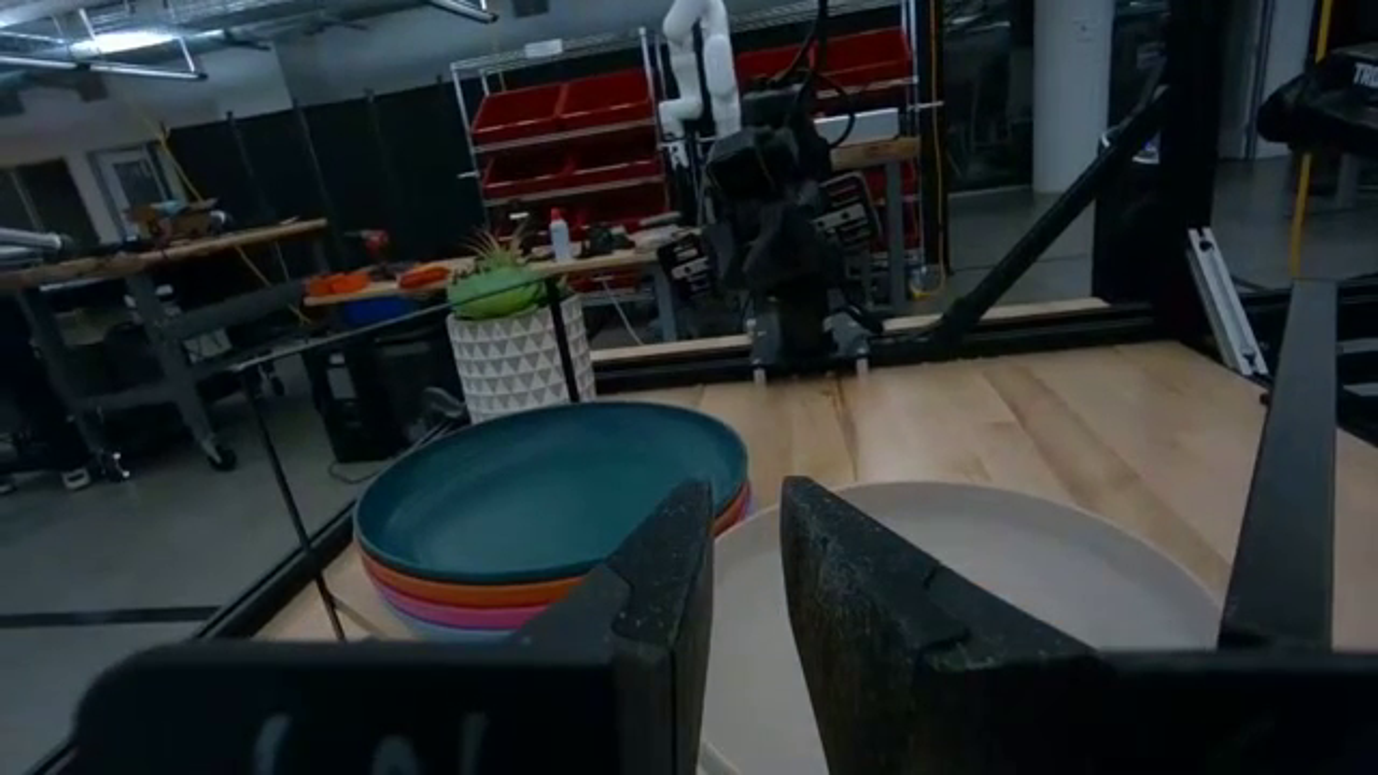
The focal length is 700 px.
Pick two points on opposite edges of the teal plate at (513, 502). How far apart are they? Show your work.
Actual size ≈ 19.7 cm
Edge pixels: (355, 524), (746, 463)
Size in pixels = √((746 − 355)² + (524 − 463)²) = 396 px
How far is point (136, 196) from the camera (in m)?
4.331
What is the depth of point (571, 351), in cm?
68.7
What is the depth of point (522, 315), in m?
0.654
